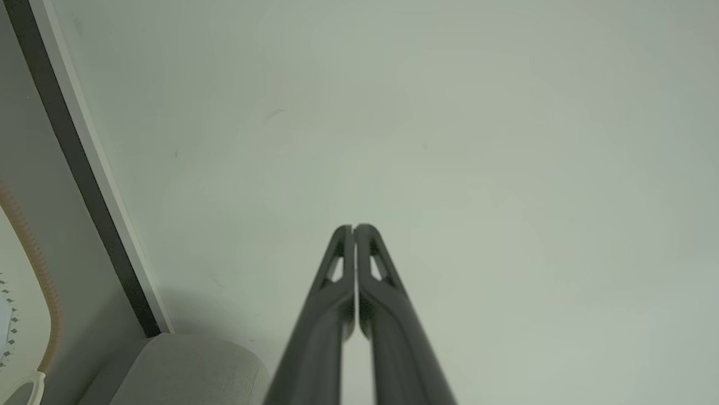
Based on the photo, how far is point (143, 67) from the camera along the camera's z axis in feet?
1.652

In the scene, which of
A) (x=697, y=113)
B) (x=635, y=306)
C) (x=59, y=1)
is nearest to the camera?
(x=59, y=1)

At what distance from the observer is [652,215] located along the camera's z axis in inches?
24.88

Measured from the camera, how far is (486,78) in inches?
20.44

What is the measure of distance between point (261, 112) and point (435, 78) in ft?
0.880

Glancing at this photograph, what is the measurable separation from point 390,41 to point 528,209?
0.380 m

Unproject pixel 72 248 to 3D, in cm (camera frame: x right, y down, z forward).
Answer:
(-51.4, 8.2, 59.2)

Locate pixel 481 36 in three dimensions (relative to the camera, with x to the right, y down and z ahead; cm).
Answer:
(16.9, -23.1, 48.9)

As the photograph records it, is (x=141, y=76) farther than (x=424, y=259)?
No

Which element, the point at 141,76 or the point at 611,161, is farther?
the point at 611,161

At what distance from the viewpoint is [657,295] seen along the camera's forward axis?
0.728m

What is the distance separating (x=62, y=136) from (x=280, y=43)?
40.5 centimetres

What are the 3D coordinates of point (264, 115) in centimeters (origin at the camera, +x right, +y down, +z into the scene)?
(-14.9, -13.7, 54.4)

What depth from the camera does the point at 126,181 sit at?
60.4 cm

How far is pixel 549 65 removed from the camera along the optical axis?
508mm

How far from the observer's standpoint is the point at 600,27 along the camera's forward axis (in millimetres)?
480

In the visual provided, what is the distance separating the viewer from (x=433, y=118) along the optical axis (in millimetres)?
550

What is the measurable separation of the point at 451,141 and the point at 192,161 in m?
0.435

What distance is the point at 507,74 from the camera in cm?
51.6

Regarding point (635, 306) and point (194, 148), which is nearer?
point (194, 148)

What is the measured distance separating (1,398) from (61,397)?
292 millimetres

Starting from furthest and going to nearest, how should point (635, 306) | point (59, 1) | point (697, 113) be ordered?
1. point (635, 306)
2. point (697, 113)
3. point (59, 1)

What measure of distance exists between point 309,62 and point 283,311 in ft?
1.747
